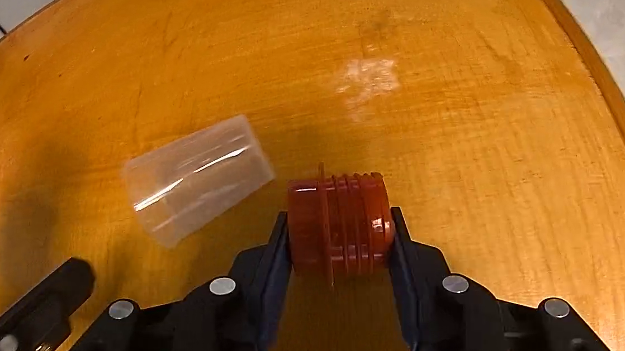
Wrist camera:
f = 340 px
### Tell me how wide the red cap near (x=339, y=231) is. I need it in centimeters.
3.3

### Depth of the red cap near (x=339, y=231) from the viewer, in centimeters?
10.4

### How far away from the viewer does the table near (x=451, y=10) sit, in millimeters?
198

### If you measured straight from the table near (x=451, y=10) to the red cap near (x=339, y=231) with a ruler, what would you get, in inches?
6.3

